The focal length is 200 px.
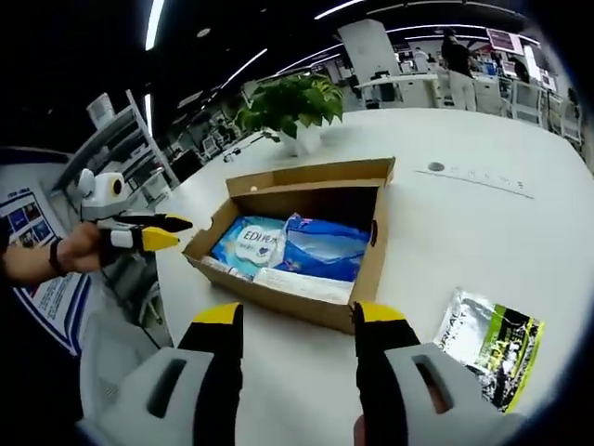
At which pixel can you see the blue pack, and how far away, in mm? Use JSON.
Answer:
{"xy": [325, 249], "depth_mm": 212}

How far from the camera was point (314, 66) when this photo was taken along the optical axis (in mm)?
4596

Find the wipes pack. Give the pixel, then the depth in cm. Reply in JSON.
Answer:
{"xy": [247, 241], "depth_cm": 33.8}

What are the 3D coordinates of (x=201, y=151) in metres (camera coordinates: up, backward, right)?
(1.991, -5.039, -2.841)

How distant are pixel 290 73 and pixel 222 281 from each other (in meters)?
6.54

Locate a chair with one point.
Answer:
[116,367]

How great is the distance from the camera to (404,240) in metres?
0.25

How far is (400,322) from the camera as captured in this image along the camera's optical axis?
0.239 feet

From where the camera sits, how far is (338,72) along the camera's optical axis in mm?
4487

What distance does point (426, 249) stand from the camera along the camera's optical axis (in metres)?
0.22

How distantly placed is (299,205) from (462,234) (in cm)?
25.9

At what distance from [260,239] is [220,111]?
648.6 cm

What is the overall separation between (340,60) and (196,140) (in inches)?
196.41

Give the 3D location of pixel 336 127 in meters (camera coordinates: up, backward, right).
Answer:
(0.412, -0.801, 0.172)

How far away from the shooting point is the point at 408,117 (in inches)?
24.44

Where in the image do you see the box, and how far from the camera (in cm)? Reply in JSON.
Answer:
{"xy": [378, 265], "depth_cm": 20.4}

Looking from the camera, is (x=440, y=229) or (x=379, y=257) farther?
(x=440, y=229)

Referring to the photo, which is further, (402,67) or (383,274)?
(402,67)

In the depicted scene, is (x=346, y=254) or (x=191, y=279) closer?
(x=346, y=254)

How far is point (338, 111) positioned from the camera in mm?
539

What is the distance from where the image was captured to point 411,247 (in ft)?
0.78
